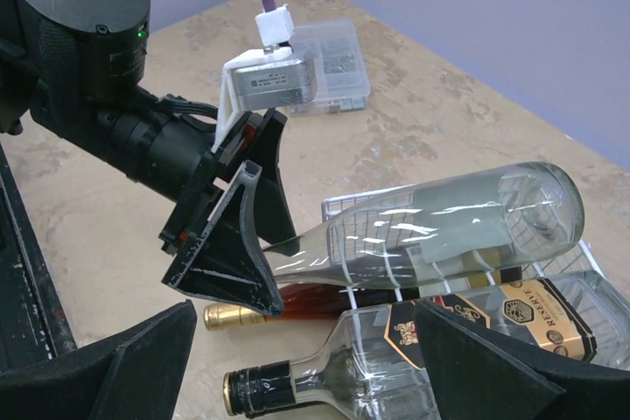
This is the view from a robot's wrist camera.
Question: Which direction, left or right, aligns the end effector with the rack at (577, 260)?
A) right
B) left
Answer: A) right

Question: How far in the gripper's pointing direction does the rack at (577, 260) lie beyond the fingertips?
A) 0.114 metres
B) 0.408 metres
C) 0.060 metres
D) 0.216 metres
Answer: A) 0.114 metres

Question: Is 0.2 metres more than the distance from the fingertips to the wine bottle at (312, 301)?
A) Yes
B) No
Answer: B) No

